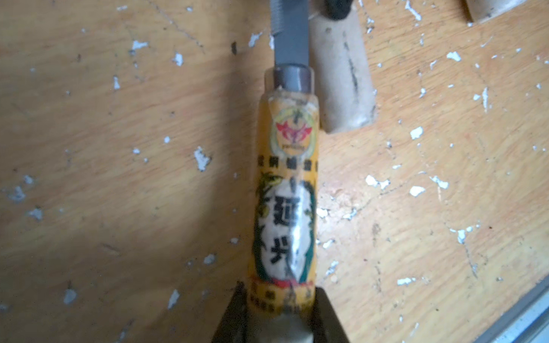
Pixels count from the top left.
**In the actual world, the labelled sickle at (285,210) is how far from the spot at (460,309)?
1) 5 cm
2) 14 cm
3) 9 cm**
2)

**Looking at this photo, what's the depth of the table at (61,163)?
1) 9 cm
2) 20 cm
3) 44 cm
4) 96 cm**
1)

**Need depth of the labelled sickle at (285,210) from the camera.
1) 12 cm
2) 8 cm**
2)

